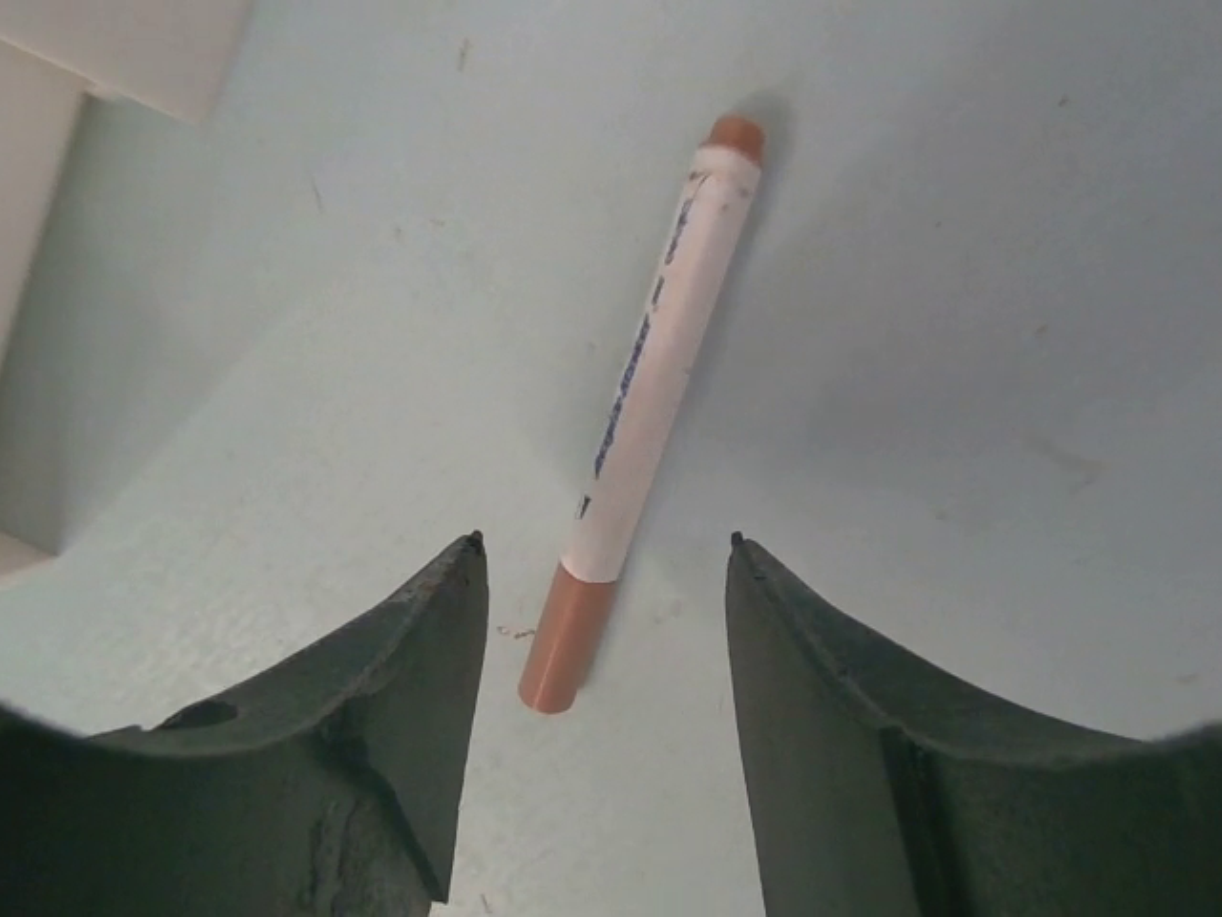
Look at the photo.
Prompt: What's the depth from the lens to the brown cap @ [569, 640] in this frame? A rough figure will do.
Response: 17 centimetres

